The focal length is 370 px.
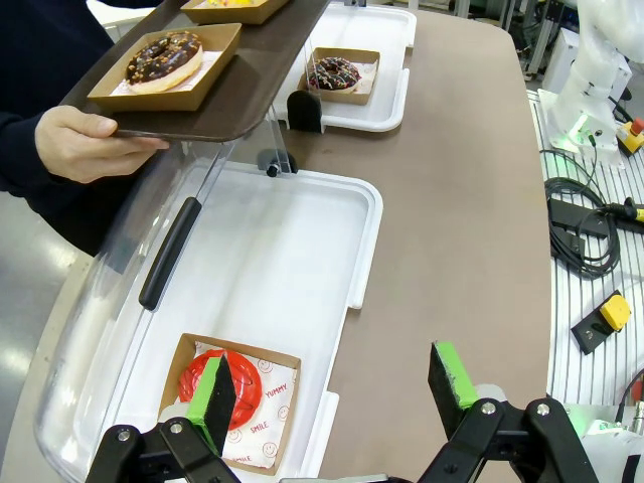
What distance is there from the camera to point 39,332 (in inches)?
51.93

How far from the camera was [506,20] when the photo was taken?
1623 mm

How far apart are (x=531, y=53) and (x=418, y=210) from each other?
2.09 metres

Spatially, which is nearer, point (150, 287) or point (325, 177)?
point (150, 287)

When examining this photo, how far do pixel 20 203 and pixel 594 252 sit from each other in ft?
8.90

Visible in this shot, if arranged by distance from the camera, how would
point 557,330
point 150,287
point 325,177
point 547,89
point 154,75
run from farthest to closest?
point 547,89 → point 557,330 → point 325,177 → point 154,75 → point 150,287

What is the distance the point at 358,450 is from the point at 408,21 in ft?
2.81

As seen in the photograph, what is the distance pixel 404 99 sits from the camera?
57.0 centimetres

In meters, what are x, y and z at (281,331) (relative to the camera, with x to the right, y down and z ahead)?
(-0.047, 0.099, 0.419)

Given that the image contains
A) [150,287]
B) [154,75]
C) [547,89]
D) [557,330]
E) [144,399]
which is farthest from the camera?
[547,89]

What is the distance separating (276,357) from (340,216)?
0.676 feet

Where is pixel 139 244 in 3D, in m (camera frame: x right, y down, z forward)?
(-0.157, -0.002, 0.288)

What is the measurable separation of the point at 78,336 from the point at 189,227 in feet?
0.46

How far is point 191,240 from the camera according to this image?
48.6 cm

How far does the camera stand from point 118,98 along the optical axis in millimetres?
274

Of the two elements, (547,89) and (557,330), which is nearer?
(557,330)

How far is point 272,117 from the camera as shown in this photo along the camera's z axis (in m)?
0.40

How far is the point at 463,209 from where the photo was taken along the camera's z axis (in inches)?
19.39

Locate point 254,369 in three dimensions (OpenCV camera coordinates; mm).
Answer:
(-72, 132, 373)

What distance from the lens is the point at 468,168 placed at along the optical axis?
52.8cm

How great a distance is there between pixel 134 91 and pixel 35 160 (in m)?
0.13

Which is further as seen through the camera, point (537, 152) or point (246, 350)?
point (537, 152)

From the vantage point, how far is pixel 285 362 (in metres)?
0.39
